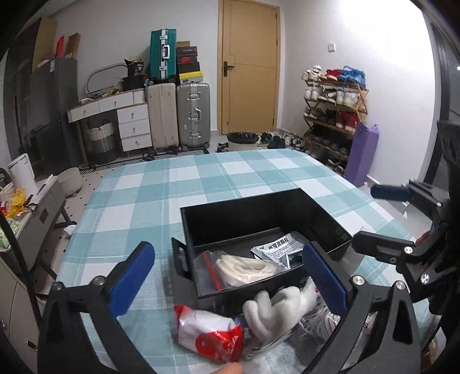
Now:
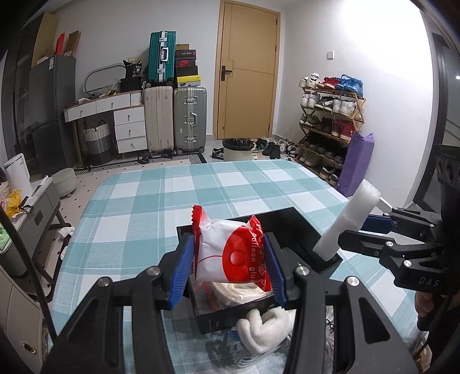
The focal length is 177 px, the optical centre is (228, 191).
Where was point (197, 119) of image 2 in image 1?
[201, 115]
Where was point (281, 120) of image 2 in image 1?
[285, 114]
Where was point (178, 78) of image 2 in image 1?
[181, 75]
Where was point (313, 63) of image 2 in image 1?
[315, 56]
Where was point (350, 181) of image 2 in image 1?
[356, 172]
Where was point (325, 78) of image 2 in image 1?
[328, 70]
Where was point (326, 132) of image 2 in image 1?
[331, 124]
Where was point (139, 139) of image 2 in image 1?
[143, 137]
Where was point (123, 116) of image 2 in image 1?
[127, 114]
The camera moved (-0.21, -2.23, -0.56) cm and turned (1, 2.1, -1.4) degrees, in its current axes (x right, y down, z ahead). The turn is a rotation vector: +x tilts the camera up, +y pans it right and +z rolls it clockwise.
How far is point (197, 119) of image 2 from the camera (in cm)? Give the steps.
Same point in image 1: (201, 115)
Lens distortion: too large to triangulate
Depth by eye ≈ 173.6 cm
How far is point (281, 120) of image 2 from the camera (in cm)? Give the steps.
Same point in image 1: (285, 114)
Lens distortion: too large to triangulate
Depth by eye ≈ 234.2 cm
